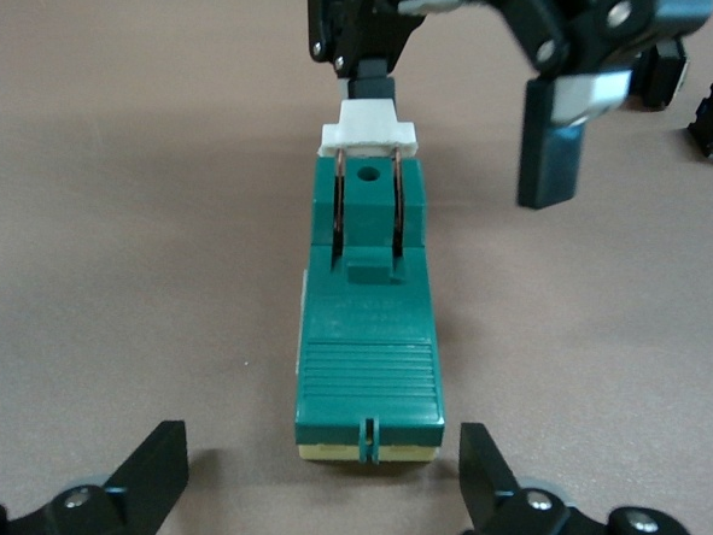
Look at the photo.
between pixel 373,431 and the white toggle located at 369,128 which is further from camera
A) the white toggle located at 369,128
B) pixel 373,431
A
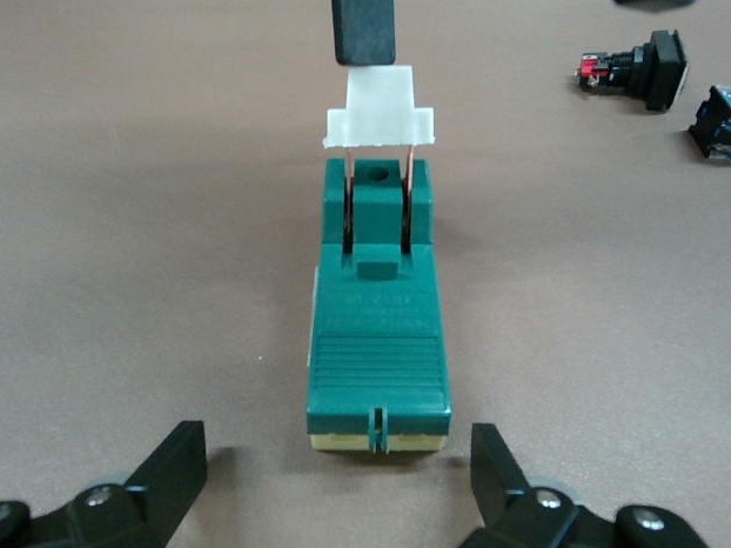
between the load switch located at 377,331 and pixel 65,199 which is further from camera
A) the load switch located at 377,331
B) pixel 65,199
B
